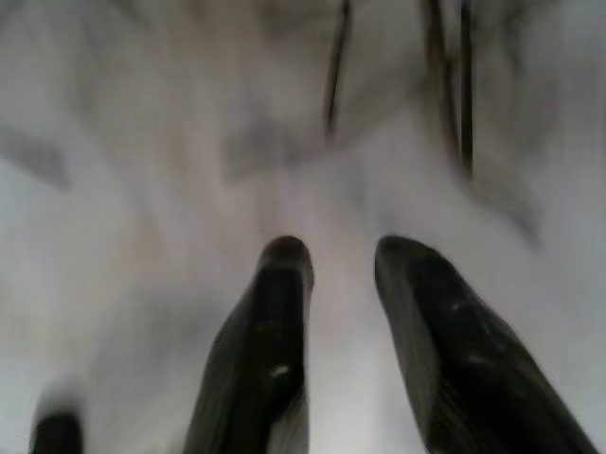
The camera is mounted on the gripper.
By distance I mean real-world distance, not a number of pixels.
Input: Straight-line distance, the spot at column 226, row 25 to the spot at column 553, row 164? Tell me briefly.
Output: Around 79.4 centimeters.
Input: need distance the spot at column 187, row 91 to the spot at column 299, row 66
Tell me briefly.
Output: ~25.6 centimeters
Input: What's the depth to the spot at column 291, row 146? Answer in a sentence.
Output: I'd say 81.2 centimeters.
